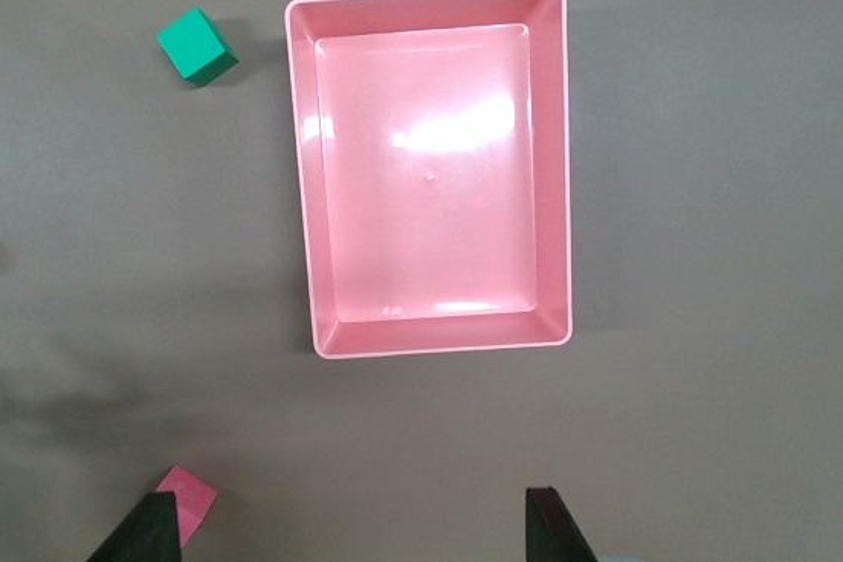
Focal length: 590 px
### narrower than 10 cm, the green cube at (199, 51)?
a: No
b: Yes
b

### Please tell me the depth of the green cube at (199, 51) as seen from the camera.
a: 117.7 cm
b: 26.5 cm
c: 55.9 cm
c

### For this image, determine the depth of the pink tray at (429, 92).
a: 42.9 cm
b: 60.4 cm
b

### Could you tell me how far apart the green cube at (199, 51) and the pink tray at (429, 92) really are?
a: 15.6 cm
b: 22.8 cm
b

